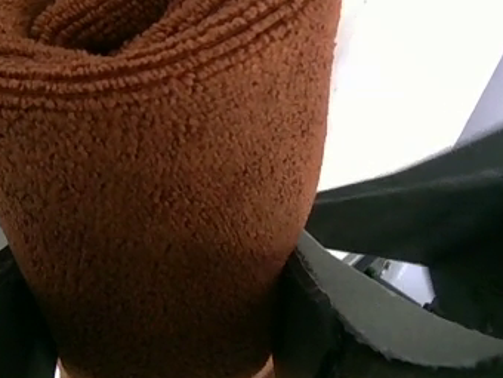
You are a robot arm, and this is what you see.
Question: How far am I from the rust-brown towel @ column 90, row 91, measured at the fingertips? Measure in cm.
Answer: 8.8 centimeters

